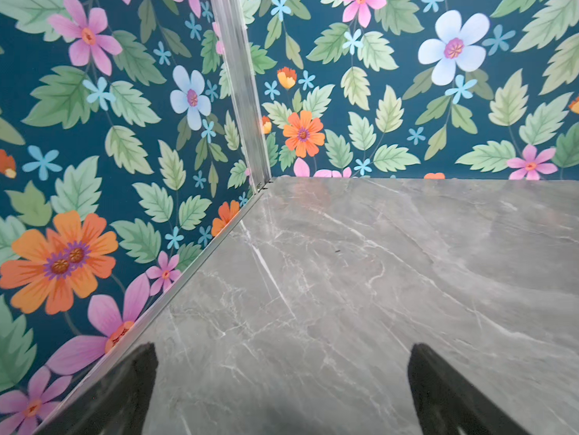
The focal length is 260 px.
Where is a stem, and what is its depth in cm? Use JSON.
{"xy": [68, 318], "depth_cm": 27.0}
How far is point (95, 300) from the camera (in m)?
0.295
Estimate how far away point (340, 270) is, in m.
0.293
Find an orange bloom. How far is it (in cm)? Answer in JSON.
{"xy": [65, 262], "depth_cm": 26.7}
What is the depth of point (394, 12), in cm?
38.6
